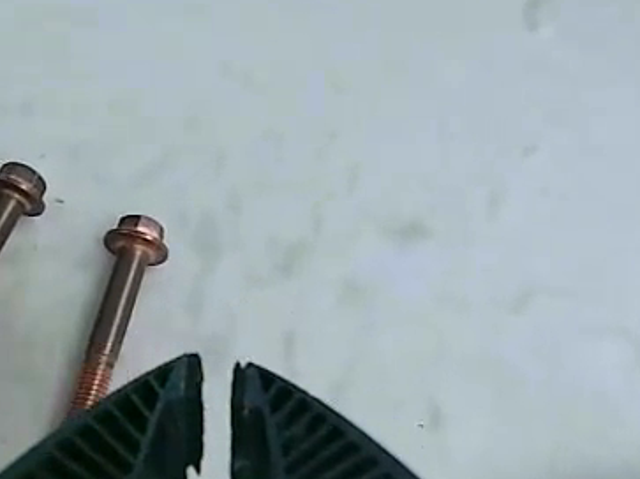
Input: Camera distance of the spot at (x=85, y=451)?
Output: About 10.4 centimetres
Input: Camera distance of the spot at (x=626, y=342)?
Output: About 27.4 centimetres
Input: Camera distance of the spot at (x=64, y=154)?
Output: About 26.0 centimetres
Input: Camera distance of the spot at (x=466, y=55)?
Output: About 32.7 centimetres
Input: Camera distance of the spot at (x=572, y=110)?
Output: About 32.4 centimetres
